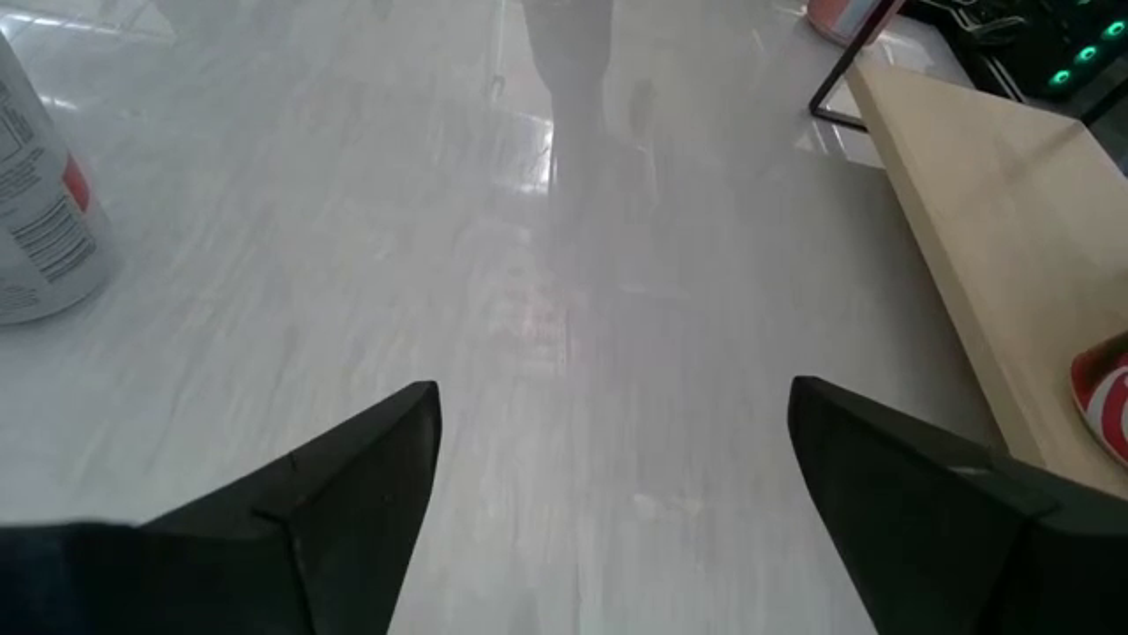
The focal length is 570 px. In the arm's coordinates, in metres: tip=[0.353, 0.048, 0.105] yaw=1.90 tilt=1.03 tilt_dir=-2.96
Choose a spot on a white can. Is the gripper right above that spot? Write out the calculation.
White can: at (53, 221)
Spot straight below the gripper: (515, 562)
Offset right in the picture ≈ -0.156 m
Offset up in the picture ≈ 0.076 m
Picture right, in the arm's axes = (cos(yaw), sin(yaw)) = (cos(1.90), sin(1.90)) = (-0.323, 0.946)
Picture up, in the arm's axes = (-sin(yaw), cos(yaw)) = (-0.946, -0.323)
Move = offset right × picture right + offset up × picture up = -0.156 × (-0.323, 0.946) + 0.076 × (-0.946, -0.323) = (-0.022, -0.172) m
New position = tip + move = (0.353, 0.048) + (-0.022, -0.172) = (0.331, -0.124) m
Length of the move = √((-0.022)² + (-0.172)²) = 0.173 m
Lined up (within 0.02 m)? 0.173 ≥ 0.02, so no
